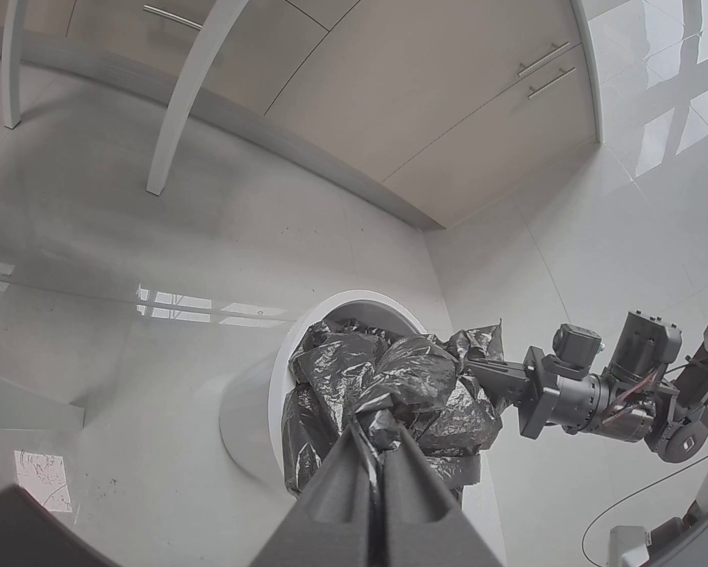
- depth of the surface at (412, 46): 15.8 inches.
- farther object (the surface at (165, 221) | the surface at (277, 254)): The surface at (277, 254).
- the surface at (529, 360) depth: 8.8 inches.
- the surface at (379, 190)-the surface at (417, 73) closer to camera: The surface at (417, 73).
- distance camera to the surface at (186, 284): 15.0 inches.
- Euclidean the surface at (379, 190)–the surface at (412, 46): 18.8 inches.
